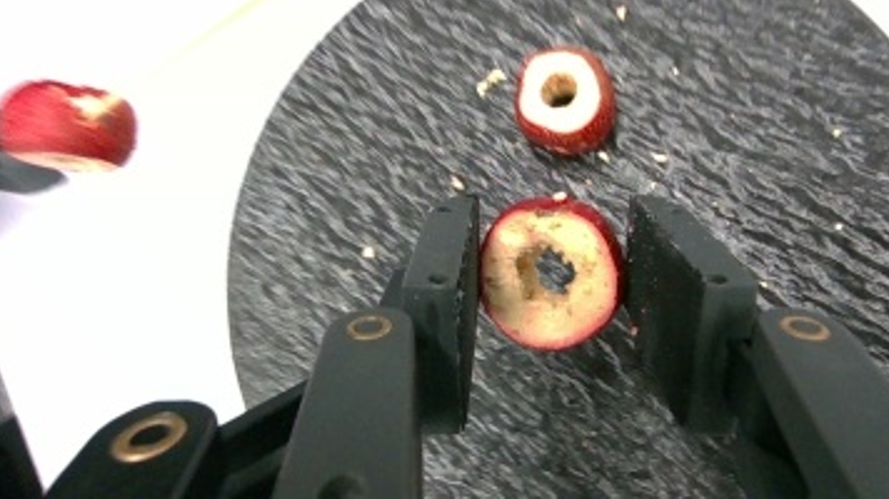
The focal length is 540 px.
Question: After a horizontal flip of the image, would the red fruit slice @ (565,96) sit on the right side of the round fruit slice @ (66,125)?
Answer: no

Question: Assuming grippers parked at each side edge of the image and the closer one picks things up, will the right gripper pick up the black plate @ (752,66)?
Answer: yes

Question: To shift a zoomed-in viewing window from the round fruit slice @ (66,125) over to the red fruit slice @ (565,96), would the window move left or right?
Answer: right

